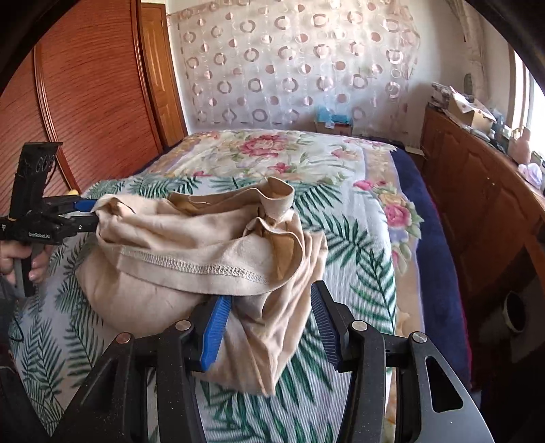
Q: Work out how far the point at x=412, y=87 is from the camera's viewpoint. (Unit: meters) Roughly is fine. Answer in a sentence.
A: Looking through the camera, the point at x=412, y=87 is about 1.16 m away.
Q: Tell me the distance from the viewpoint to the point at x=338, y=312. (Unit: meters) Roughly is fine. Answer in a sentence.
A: The point at x=338, y=312 has a depth from the camera of 0.09 m.
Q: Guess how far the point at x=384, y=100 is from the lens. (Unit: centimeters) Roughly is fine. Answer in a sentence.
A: From where the picture was taken, the point at x=384, y=100 is about 134 cm away.
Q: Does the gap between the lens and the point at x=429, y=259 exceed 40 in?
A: No.
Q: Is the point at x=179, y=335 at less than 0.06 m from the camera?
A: No.
